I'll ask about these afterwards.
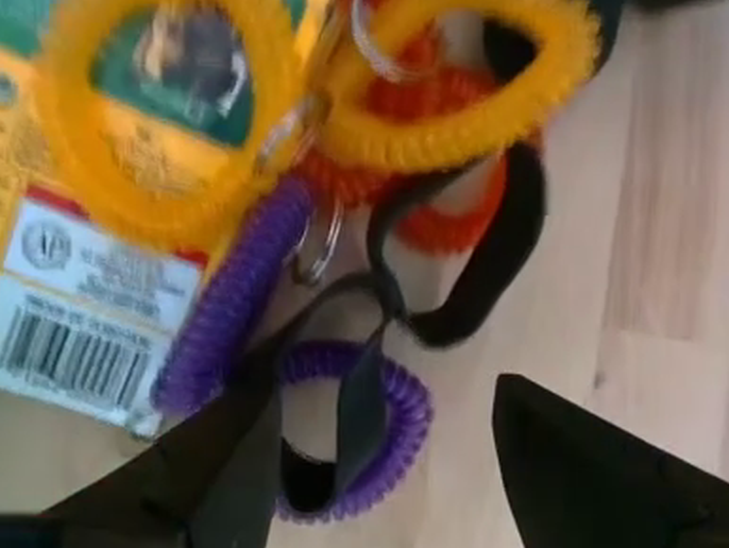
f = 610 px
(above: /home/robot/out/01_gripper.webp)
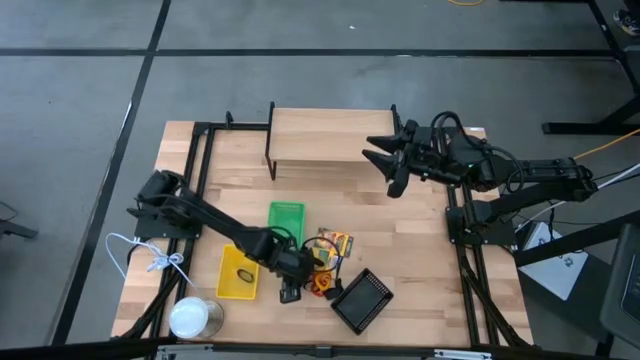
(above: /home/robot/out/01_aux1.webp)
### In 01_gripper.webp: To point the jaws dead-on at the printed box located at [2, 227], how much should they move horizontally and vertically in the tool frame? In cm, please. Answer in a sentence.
The sideways and vertical offset from the gripper's axis to the printed box located at [2, 227] is 7.3 centimeters left and 2.7 centimeters up.

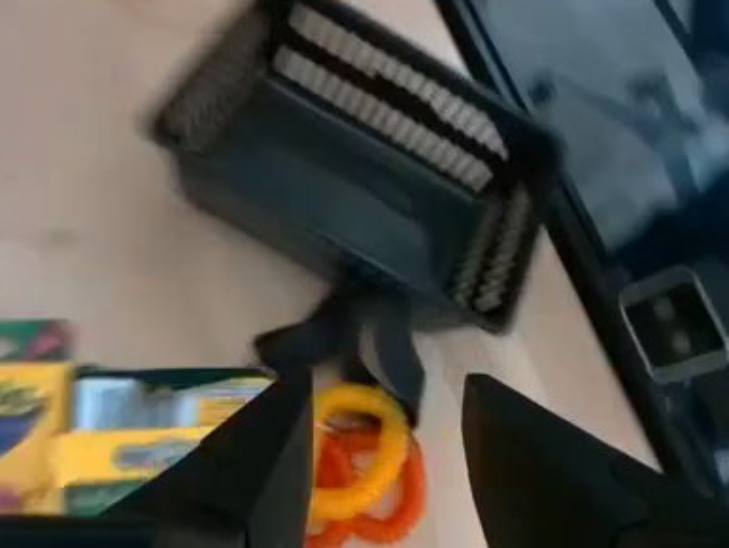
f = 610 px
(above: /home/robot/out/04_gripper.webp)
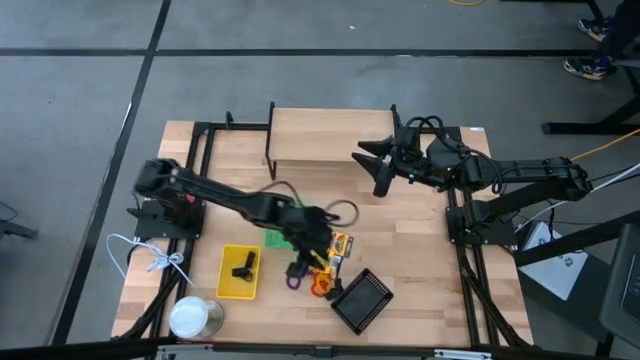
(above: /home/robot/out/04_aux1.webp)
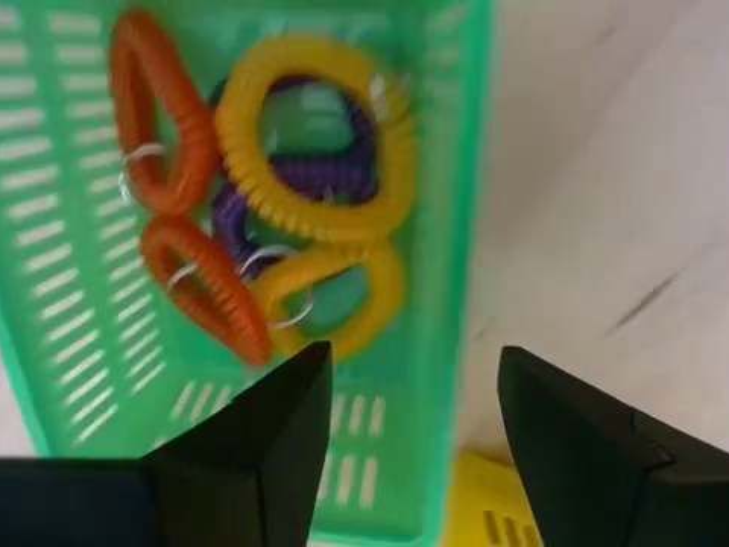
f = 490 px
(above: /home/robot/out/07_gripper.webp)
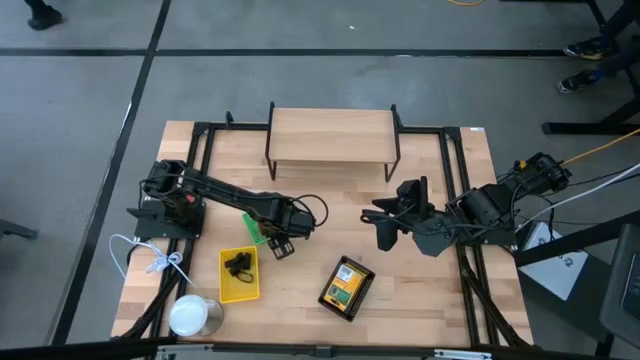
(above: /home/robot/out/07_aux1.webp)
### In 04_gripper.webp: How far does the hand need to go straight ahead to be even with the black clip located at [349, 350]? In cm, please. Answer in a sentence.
Counting only the direction the gripper points, the black clip located at [349, 350] is ahead of the jaw tips by 12.9 centimeters.

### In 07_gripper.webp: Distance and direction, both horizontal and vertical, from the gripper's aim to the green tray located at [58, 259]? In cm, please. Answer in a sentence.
The lateral and vertical move bringing the gripper in line with the green tray located at [58, 259] is 10.0 centimeters left and 1.2 centimeters up.

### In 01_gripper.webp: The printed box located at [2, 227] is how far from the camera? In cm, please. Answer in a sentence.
From where the picture was taken, the printed box located at [2, 227] is about 11.8 centimeters away.

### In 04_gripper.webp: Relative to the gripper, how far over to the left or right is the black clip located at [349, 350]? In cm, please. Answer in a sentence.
The TCP must translate sideways to align with the black clip located at [349, 350], by 0.1 centimeters left.

